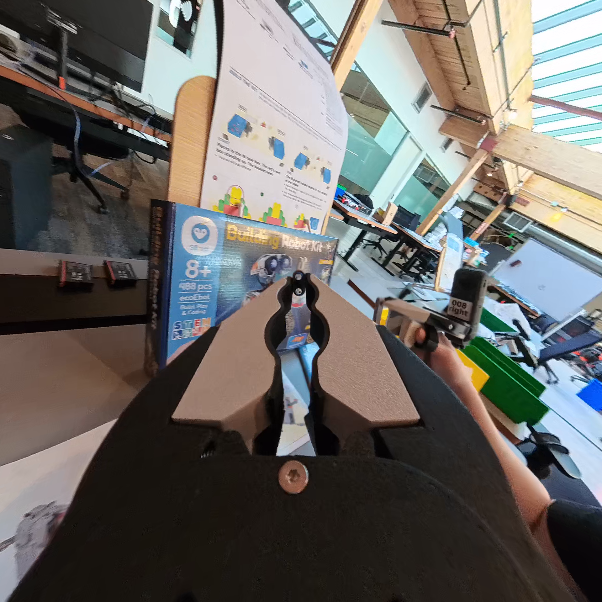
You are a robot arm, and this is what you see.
closer one? the point at 432,395 / the point at 19,189
Answer in a sentence.
The point at 432,395 is nearer the lens.
How far from the point at 432,395 is the point at 513,306? Tell me briefly.
About 80.5 in apart.
What is the distance between the camera and the point at 117,152? Answer in a sentence.
The camera is 63.9 in from the point at 117,152.
From where this photo was taken, how far away is the point at 279,382? Tell me briefly.
About 3.1 in from the camera.
How far off is the point at 419,240 from whoever took this picture? Tell me briefly.
Roughly 168.2 in from the viewpoint.
